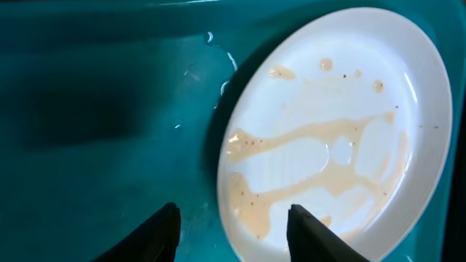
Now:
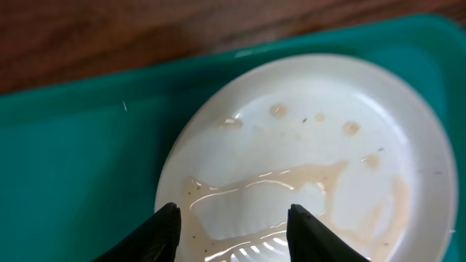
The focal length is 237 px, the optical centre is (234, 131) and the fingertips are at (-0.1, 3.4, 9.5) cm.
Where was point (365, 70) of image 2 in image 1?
[402, 26]
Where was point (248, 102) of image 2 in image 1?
[301, 54]
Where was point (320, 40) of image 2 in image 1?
out of view
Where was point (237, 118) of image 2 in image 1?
[291, 70]
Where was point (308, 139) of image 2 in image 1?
[345, 94]
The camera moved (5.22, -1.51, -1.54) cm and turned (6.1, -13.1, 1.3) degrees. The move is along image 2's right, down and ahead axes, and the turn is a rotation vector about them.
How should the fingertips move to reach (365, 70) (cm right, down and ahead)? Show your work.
Same point in image 1: (402, 26)
Lens distortion: small
With the camera's turn undone = (402, 26) rotated by (-6.1, 13.1, -1.3) degrees = (487, 31)
Disparity in x = 487 - 365 = 122 px
Pixels from centre = 487 - 234 = 253 px
Depth = (focal length * move right - pixels from centre * move ahead) / disparity = (237 * 5.22 - 253 * (-1.54)) / 122 = (1237.14 - (-389.62)) / 122 = 1626.76 / 122 = 13.3 cm
Right of the camera = (x - centre x) * depth / focal length = (365 - 234) * 13.3 / 237 = 7.4 cm
Down from the camera = (y - centre y) * depth / focal length = (70 - 131) * 13.3 / 237 = -3.4 cm
From the fingertips = (right, down, depth) - fingertips = (7.4, -3.4, 13.3) - (-0.1, 3.4, 9.5) = (7.5, -6.8, 3.8) cm
Would the fingertips close on that exact spot? no
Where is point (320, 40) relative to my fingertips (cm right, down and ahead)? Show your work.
Same point in image 1: out of view, so can't triangulate
Depth by eye ~ 13.8 cm
Right of the camera = (x - centre x) * depth / focal length = (320 - 234) * 13.8 / 237 = 5.0 cm
Down from the camera = (y - centre y) * depth / focal length = (40 - 131) * 13.8 / 237 = -5.3 cm
From the fingertips = (right, down, depth) - fingertips = (5.0, -5.3, 13.8) - (-0.1, 3.4, 9.5) = (5.1, -8.7, 4.3) cm
Would the fingertips close on that exact spot? no
